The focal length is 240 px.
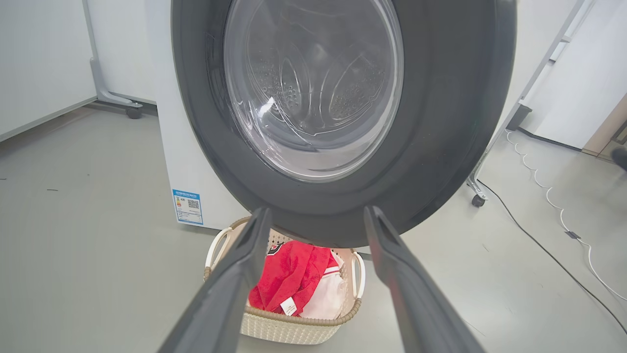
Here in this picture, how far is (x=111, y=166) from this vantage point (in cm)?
77.6

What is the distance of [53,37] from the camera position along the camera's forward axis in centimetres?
74.4

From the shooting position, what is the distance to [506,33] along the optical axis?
15.8 cm

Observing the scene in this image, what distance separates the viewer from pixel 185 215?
0.59 meters

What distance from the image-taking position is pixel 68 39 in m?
0.80

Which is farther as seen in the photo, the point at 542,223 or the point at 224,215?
the point at 542,223

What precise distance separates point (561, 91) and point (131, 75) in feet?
11.17

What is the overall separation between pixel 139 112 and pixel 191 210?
79.0cm

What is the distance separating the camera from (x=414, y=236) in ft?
2.59

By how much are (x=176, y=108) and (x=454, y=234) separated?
927mm

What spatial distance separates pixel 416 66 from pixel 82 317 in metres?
0.66

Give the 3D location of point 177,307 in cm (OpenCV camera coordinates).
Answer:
(-26.9, 26.5, 46.6)

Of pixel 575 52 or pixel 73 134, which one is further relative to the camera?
pixel 575 52

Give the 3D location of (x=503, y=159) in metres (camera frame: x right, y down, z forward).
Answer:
(1.330, -0.097, 1.646)

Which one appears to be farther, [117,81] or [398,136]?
[117,81]

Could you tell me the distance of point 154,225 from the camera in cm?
61.8

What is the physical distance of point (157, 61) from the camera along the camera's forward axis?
0.40 metres
